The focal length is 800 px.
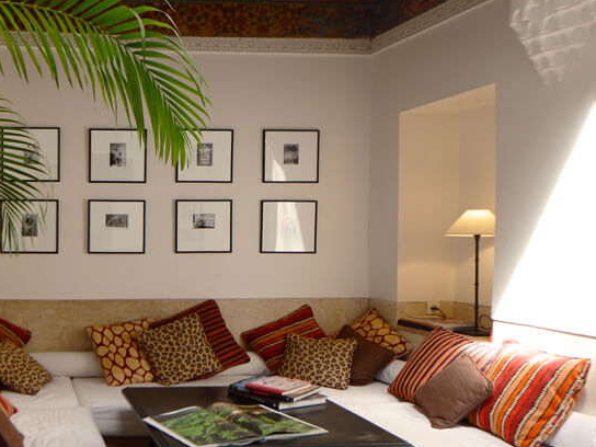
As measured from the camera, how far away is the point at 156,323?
5.58 meters

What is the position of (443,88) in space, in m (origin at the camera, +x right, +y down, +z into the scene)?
(0.91, -0.85, 5.09)

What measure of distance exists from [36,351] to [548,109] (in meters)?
3.66

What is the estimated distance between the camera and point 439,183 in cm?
570

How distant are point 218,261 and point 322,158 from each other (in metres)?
1.08

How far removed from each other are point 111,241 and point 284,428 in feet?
8.64

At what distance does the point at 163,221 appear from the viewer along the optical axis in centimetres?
570

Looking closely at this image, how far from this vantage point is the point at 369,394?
489 cm

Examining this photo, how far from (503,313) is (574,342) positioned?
1.94ft

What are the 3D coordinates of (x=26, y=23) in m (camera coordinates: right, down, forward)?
(-0.74, -0.55, 2.18)

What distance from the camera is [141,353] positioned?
5.28m

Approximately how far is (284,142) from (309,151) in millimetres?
198

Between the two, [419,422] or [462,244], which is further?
[462,244]

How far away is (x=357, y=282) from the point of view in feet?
19.7

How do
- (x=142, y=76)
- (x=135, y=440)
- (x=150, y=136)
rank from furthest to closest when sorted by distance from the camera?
(x=150, y=136) → (x=135, y=440) → (x=142, y=76)

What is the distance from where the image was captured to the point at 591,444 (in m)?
3.45

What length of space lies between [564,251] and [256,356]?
2.45m

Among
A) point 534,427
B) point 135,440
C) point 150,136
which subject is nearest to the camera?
point 534,427

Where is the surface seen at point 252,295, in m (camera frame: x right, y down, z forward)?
(-0.33, 0.52, 5.83)

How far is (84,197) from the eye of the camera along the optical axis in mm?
5584

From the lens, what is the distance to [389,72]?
5.72 meters

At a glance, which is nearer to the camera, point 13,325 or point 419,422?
point 419,422

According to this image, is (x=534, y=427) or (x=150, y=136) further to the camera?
(x=150, y=136)
